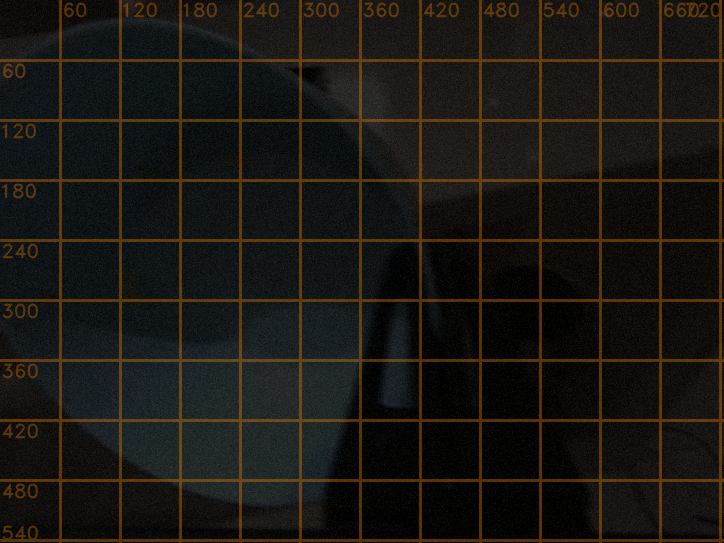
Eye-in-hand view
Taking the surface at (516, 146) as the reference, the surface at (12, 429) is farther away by 85.0cm.
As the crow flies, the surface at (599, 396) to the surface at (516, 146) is 79.1cm.
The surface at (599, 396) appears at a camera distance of 103.5cm.
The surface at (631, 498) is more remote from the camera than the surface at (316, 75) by 41.7cm.
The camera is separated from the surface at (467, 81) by 56.1cm.
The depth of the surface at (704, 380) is 114.5cm.
